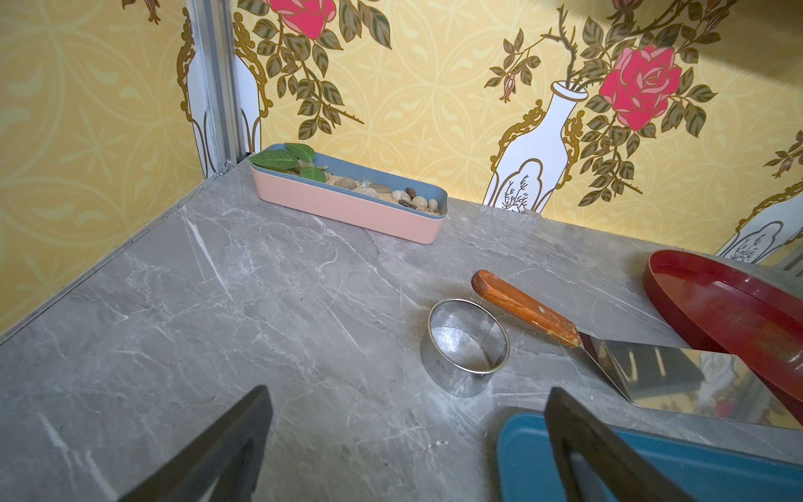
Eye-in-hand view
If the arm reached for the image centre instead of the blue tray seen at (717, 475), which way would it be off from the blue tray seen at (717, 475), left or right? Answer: Left
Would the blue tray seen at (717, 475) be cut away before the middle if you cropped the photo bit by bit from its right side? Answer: Yes
